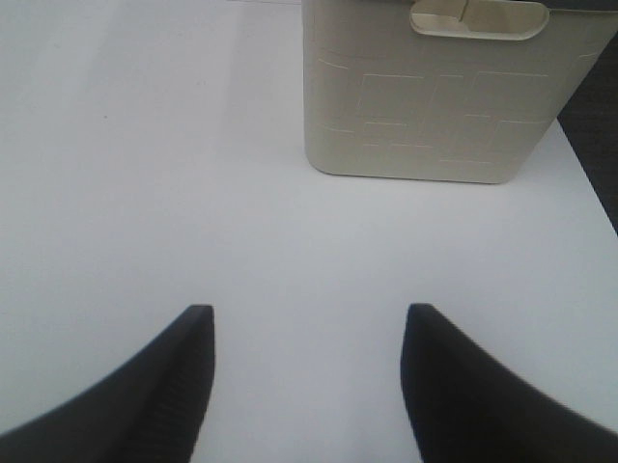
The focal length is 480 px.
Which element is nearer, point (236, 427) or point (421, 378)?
point (421, 378)

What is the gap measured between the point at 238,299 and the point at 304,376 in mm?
78

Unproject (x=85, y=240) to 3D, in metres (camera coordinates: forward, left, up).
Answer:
(0.400, 0.184, -0.021)

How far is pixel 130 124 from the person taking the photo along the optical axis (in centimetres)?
48.0

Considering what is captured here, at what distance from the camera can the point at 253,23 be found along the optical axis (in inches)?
23.39

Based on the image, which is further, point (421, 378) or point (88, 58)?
point (88, 58)

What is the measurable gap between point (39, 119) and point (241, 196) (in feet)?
0.729

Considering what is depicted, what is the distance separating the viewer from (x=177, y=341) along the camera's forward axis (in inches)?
3.76

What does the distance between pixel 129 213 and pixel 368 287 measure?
213 millimetres

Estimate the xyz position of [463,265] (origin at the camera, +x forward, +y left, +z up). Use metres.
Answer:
(0.405, -0.129, -0.043)

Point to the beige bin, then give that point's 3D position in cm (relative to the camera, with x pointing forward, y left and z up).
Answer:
(435, 92), at (36.1, -9.3, 9.1)

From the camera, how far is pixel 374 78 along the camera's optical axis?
0.352m

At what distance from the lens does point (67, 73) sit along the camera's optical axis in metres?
0.521

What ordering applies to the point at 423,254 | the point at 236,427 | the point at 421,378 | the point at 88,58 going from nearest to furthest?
1. the point at 421,378
2. the point at 236,427
3. the point at 423,254
4. the point at 88,58

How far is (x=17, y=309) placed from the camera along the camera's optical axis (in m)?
0.362

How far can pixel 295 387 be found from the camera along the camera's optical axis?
0.340 metres

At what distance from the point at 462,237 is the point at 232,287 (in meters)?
0.201

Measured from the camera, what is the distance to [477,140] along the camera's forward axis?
404mm
